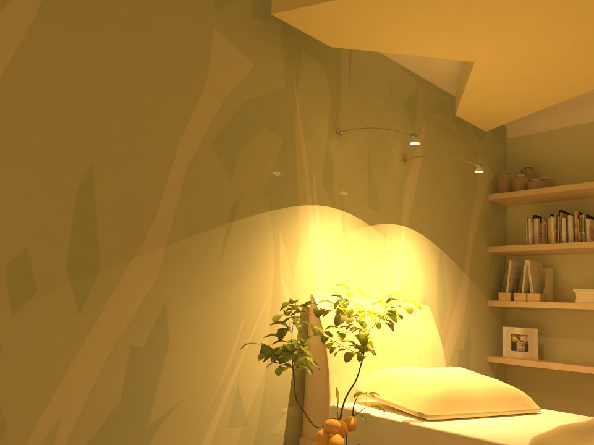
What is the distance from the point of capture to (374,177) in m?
3.23

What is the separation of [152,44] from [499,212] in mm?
3027

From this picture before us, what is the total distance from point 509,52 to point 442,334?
5.90ft

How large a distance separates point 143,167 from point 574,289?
2905 millimetres

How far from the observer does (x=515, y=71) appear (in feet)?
9.74

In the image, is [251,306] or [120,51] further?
[251,306]

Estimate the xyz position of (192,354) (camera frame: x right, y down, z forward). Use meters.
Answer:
(-0.44, 0.55, 2.29)

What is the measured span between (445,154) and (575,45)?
1.25 m

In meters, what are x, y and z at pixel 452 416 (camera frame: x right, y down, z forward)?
(0.66, 0.82, 2.32)

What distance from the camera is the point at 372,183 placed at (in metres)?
3.22

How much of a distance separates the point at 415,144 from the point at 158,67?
1.25m

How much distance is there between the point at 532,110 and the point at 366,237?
140 cm

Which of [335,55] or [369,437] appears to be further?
[335,55]

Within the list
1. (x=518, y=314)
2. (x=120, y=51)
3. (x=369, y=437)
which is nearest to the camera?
(x=120, y=51)

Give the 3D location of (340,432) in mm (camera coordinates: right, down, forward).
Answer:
(168, 816, 2132)

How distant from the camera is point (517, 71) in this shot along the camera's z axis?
2.97m

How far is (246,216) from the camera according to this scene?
8.37ft

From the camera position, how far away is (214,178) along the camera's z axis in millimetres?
2442

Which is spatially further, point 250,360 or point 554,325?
point 554,325

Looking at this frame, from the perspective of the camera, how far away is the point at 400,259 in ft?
11.0

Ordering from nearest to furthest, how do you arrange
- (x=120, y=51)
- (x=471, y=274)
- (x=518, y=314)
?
(x=120, y=51), (x=471, y=274), (x=518, y=314)

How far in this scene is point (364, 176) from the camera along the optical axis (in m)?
3.17

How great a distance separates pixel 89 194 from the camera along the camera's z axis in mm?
2045
